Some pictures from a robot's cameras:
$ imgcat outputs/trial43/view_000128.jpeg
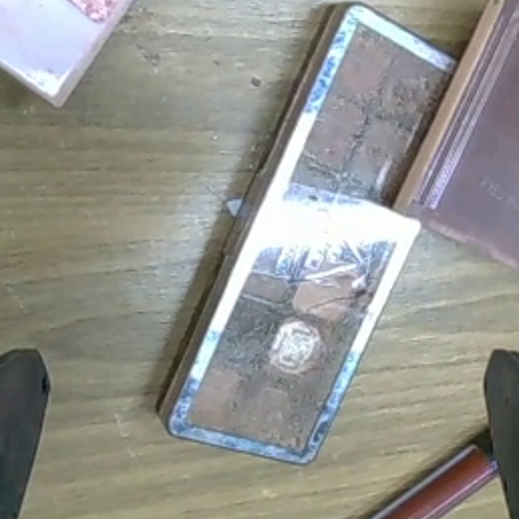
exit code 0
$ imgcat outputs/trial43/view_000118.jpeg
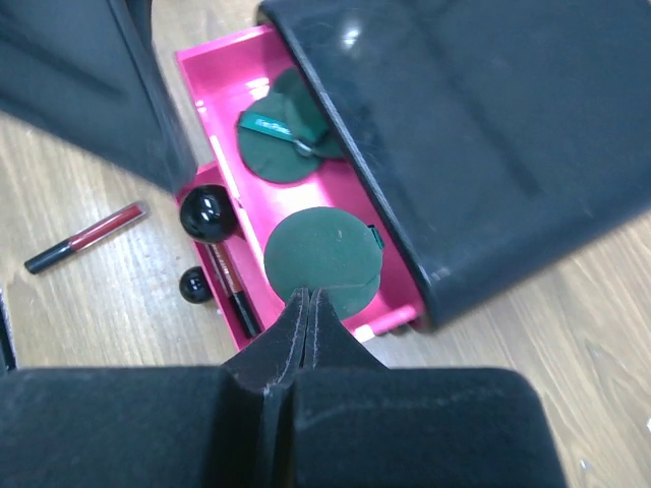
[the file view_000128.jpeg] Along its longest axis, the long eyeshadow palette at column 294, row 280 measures 12.8 cm.
